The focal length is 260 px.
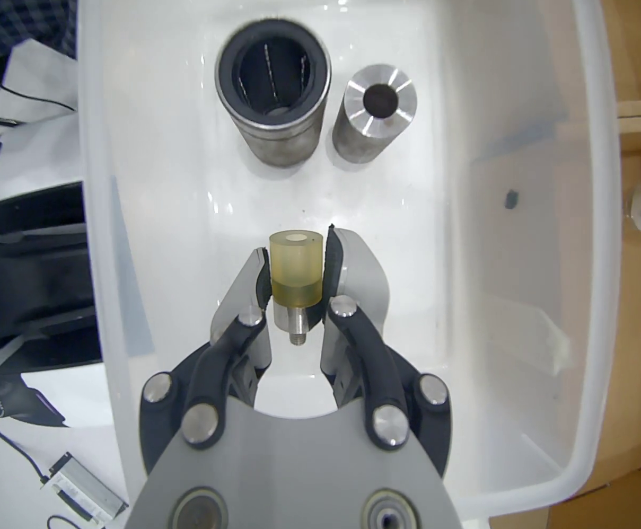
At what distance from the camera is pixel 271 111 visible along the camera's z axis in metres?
0.159

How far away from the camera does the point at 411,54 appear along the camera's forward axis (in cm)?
16.9

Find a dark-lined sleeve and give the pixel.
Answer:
[272,111]

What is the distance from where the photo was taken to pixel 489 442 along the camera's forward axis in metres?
0.206

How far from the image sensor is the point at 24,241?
405 millimetres

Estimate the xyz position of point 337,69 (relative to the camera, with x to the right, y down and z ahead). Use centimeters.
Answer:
(1.1, -13.7, 16.8)

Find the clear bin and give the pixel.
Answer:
(593, 245)

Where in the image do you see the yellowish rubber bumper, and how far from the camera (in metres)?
(296, 266), 0.104 metres

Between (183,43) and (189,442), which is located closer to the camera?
(189,442)

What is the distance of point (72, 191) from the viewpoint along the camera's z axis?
0.381 metres

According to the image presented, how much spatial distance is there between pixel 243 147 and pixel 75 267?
0.499m

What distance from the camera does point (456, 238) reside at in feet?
0.610

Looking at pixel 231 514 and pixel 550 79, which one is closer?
pixel 231 514

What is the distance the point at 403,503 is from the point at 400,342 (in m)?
0.156

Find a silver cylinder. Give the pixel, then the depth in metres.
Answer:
[373, 115], 0.130 metres

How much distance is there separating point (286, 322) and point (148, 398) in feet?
0.186

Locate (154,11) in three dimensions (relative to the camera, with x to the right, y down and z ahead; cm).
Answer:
(-10.4, -15.9, 13.4)

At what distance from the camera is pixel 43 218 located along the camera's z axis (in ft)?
1.440

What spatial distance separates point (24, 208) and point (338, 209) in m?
0.580

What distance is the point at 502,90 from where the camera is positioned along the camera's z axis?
0.410 feet
